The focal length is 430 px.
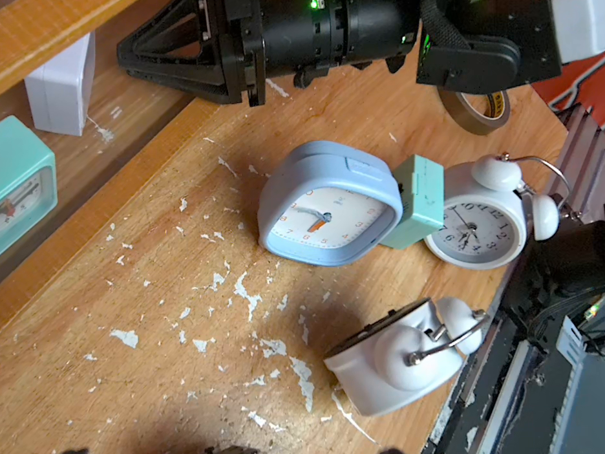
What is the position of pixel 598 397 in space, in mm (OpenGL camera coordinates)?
(304, -168, -524)

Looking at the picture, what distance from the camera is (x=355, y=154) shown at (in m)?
0.304

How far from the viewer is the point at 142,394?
10.47 inches

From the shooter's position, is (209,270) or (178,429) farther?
(209,270)

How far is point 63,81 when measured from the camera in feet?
0.724

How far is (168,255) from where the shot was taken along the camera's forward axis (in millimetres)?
302

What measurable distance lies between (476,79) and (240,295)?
211 mm

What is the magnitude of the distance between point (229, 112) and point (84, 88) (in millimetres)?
142

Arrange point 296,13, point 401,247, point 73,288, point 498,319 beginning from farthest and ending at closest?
point 498,319
point 401,247
point 296,13
point 73,288

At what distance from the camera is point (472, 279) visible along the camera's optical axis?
18.70 inches

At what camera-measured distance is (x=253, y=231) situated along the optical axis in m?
0.349

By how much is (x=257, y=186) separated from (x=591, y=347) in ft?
1.390

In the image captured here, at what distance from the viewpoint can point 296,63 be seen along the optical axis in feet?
0.999

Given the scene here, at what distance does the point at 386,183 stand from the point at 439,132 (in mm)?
247

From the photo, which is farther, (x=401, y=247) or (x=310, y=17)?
(x=401, y=247)

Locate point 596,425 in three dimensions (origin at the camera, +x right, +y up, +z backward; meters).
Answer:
(0.292, -0.190, -0.506)

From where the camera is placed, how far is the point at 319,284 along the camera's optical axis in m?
0.369

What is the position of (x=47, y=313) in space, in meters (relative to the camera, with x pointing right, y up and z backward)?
(-0.159, -0.051, -0.247)

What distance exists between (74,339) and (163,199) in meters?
0.112

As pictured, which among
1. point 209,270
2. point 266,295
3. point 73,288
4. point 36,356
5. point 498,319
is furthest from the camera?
point 498,319

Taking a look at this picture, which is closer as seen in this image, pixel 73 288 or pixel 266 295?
pixel 73 288

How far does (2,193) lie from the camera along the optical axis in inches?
7.27

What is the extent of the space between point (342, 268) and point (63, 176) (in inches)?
9.28
